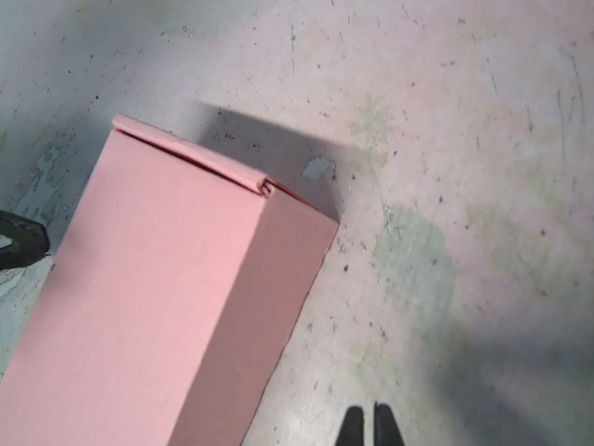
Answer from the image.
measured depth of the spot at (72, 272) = 170 mm
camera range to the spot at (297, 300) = 145 mm
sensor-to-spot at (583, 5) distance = 108 mm
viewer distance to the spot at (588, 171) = 97 mm
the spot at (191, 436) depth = 126 mm
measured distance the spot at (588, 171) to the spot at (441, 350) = 78 mm
